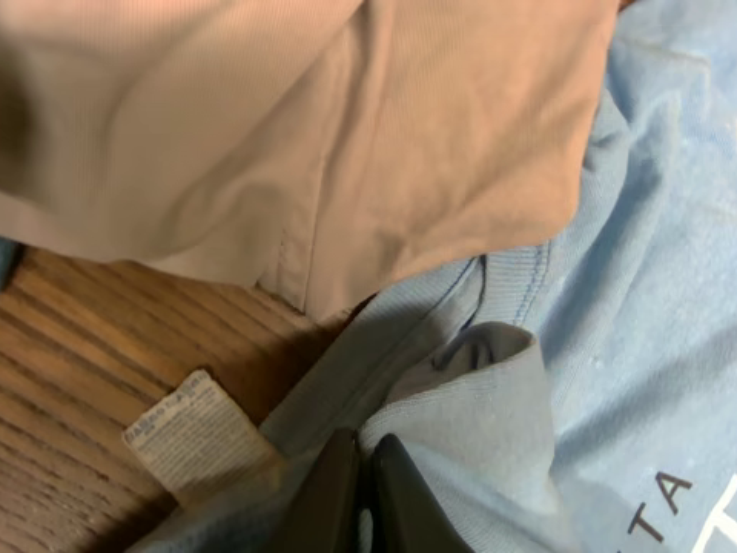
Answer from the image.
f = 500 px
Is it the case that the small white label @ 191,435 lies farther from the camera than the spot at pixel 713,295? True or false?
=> false
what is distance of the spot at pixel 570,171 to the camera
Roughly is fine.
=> 5 inches
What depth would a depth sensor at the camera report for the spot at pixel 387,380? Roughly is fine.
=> 5 inches
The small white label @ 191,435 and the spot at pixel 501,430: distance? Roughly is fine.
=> 3 inches
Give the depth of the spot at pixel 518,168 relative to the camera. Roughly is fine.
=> 5 inches
